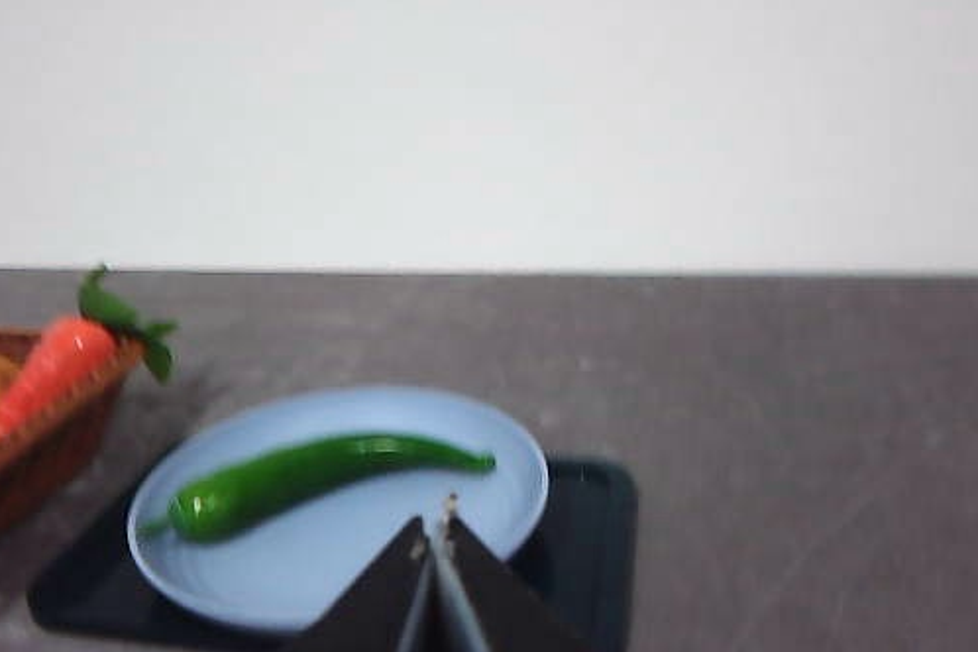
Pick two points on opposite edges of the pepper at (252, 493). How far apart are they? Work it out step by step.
True size ≈ 15.5 cm
Edge pixels: (145, 521), (448, 444)
Size in the image = sqrt((448 - 145)^2 + (521 - 444)^2) = 313 px
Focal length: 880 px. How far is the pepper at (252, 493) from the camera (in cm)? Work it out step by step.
Depth = focal length * true size / size in the image = 880 * 15.5 / 313 = 43.6 cm
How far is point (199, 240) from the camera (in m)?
0.806
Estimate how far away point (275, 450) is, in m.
0.454
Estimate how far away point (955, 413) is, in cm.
49.7
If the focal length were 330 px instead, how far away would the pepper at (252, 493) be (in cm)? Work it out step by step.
Depth = focal length * true size / size in the image = 330 * 15.5 / 313 = 16.3 cm
